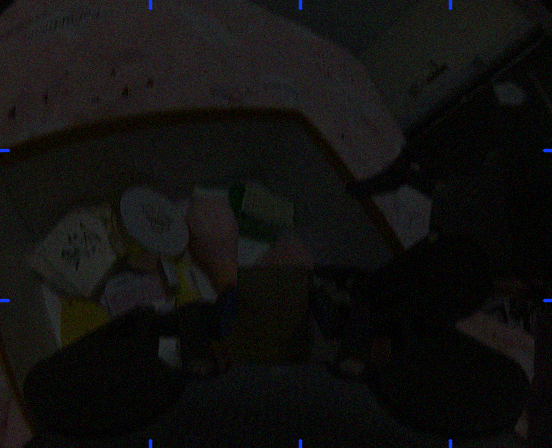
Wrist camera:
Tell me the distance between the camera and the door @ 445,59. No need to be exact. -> Roughly 138cm.
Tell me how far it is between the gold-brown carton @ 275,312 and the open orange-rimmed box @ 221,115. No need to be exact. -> Straight line: 17cm.
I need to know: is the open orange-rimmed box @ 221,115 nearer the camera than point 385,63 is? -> Yep
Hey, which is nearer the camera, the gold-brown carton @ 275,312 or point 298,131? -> It looks like the gold-brown carton @ 275,312 is nearer.
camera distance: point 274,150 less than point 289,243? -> Nope
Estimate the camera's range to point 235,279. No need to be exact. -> That's 23cm.
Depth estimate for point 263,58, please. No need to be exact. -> Roughly 55cm.
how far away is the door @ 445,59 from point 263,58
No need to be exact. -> Roughly 188cm.
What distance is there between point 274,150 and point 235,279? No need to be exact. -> I get 16cm.
